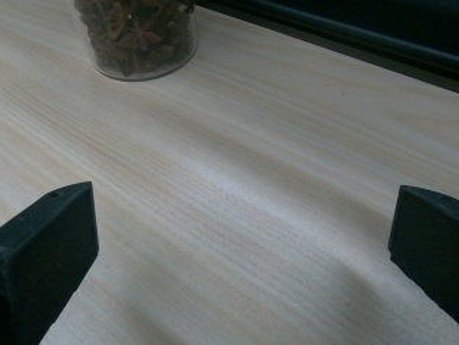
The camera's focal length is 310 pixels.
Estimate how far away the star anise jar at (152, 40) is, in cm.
16.5
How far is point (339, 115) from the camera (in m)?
0.149
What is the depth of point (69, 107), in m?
0.162
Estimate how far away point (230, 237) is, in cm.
11.5
